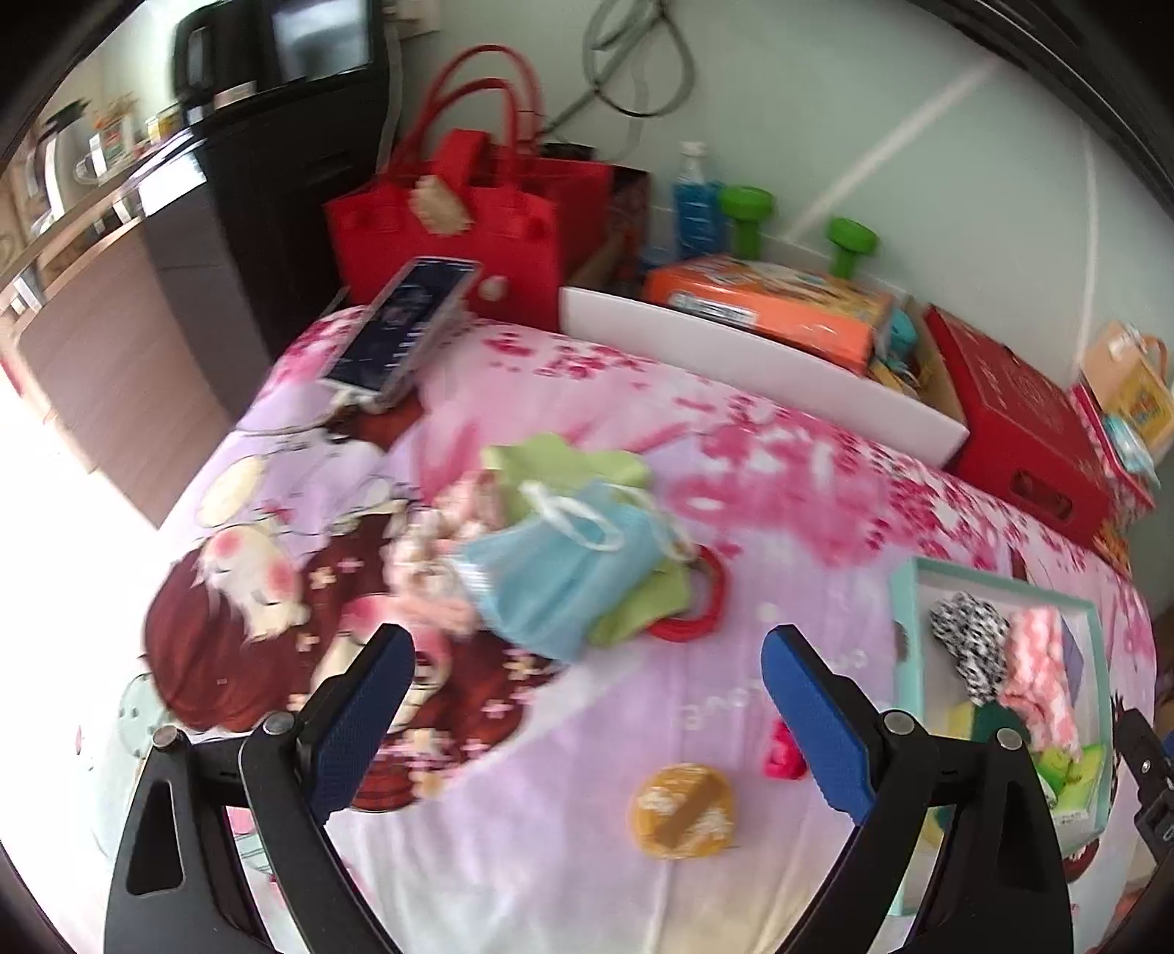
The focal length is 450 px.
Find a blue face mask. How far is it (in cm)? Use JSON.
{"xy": [544, 577], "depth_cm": 20.4}
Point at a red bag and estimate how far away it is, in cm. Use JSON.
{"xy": [540, 213], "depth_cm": 32.7}
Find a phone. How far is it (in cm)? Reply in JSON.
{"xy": [413, 310], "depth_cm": 34.1}
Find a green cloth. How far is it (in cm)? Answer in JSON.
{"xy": [544, 459], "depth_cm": 30.0}
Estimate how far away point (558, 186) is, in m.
0.34
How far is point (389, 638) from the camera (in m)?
0.10
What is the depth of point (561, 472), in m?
0.29
